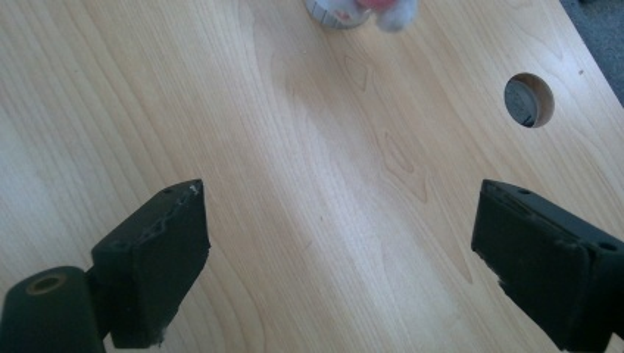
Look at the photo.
Which lies at the greater depth: point 498,52 or point 256,205? Looks like point 498,52.
between point 552,141 and point 66,150 which is further from camera Point 552,141 is the more distant one.
What's the depth of point 22,137 in this frame in metres? 0.207 m, roughly.
What's the 3D distance point 22,137 to point 91,71 in metres? Somewhere around 0.061 m.
I want to know how far point 91,71 is from the camera. Give it in metres. 0.219 m, roughly.
Estimate the camera's range to point 93,208. Give it in metres. Somewhere near 0.209 m.
